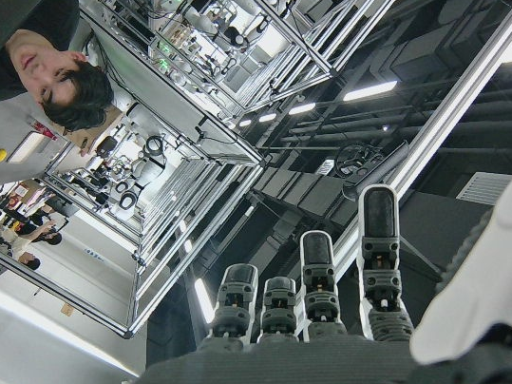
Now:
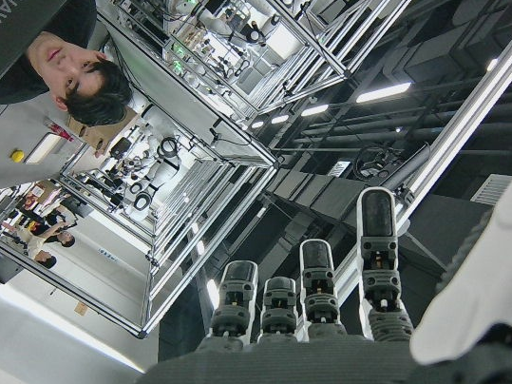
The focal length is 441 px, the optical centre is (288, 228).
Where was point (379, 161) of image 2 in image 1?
[359, 158]
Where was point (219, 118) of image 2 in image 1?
[205, 116]
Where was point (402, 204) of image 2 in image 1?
hidden
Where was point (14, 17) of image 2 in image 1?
out of view
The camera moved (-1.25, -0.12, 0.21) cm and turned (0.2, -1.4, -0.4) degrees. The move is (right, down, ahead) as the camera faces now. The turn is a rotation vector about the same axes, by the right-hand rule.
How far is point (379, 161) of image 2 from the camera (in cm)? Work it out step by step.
Match in image 1: (359, 158)
Lens distortion: small
Without the rotation = (359, 158) rotated by (-0.2, 1.4, 0.4) degrees = (371, 160)
Disparity in x = 371 - 379 = -8 px, too small to triangulate
Depth by eye ≈ 66.4 cm
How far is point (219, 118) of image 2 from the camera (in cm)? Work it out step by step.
Match in image 1: (205, 116)
Lens distortion: small
Without the rotation = (205, 116) rotated by (-0.2, 1.4, 0.4) degrees = (217, 118)
Disparity in x = 217 - 219 = -2 px, too small to triangulate
Depth by eye ≈ 225.9 cm
